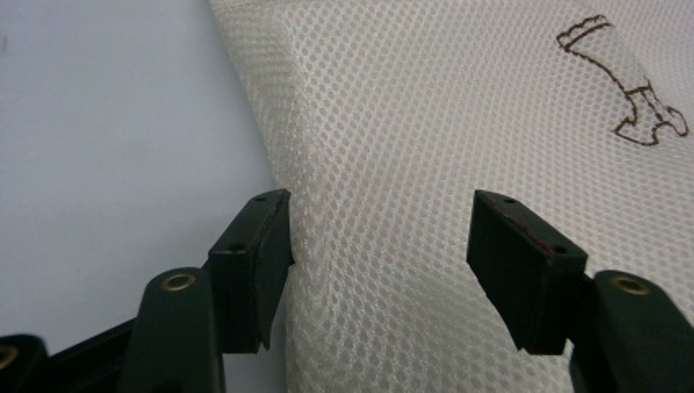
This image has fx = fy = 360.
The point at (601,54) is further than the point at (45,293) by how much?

Around 0.073 m, I think.

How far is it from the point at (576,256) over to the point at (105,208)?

Close to 0.141 m.

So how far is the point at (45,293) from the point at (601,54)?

About 0.260 m apart.

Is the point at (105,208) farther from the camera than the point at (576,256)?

Yes.

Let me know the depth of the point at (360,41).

Roughly 0.154 m.

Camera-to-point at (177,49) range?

I'd say 0.166 m.

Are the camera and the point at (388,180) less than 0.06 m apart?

No.

